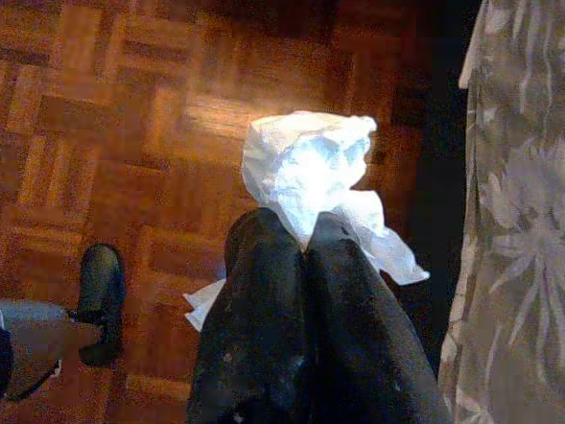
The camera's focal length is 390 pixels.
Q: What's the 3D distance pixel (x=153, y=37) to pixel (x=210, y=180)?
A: Roughly 28.2 centimeters.
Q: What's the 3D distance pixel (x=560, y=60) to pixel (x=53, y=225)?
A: Roughly 73.3 centimeters.
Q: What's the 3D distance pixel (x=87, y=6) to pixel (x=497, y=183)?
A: Roughly 73.2 centimeters.
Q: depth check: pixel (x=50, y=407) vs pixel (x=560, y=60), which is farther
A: Pixel (x=50, y=407).
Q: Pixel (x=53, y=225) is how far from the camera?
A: Roughly 67.0 centimeters.
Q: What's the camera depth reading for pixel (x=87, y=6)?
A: Roughly 68.3 centimeters.
